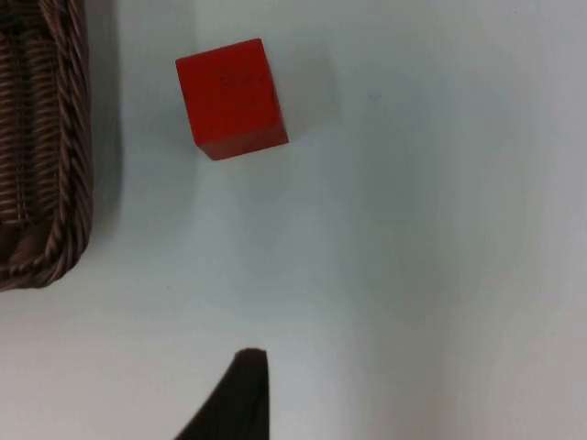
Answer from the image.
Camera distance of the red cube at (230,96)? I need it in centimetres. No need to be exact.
It's about 30cm away.
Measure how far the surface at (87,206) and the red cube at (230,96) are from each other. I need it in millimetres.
~95mm
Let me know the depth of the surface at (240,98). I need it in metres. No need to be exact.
0.30m, roughly.
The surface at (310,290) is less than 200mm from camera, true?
no
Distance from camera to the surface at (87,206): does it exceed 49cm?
no
